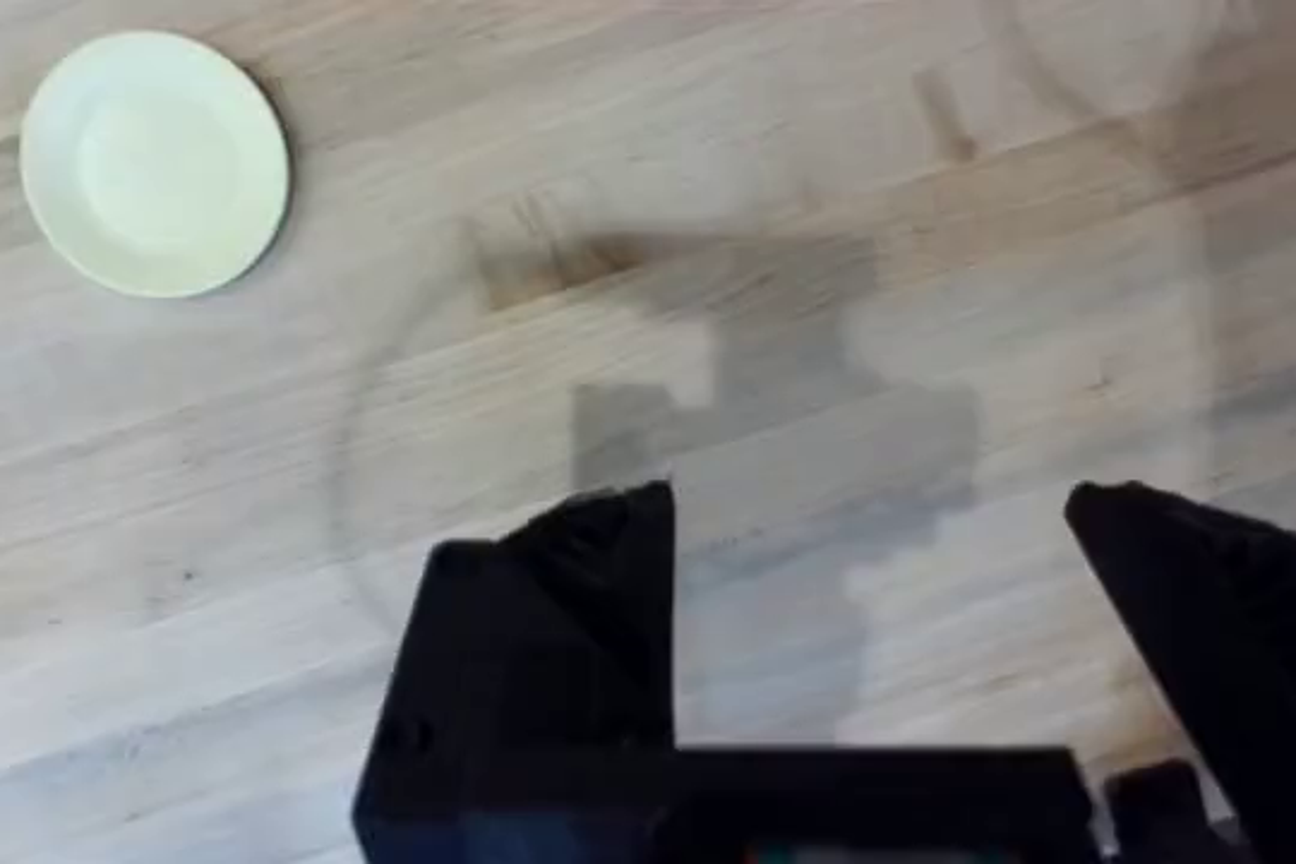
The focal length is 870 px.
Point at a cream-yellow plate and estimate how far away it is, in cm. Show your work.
Location: (157, 164)
Edges: (20, 165), (291, 165)
Span in the image = 291 - 20 = 271 px
True span ≈ 12.0 cm
Depth = focal length * true span / span in the image = 870 * 12.0 / 271 = 38.5 cm
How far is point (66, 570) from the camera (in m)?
0.413
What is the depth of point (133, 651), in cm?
41.9
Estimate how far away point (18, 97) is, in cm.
38.8
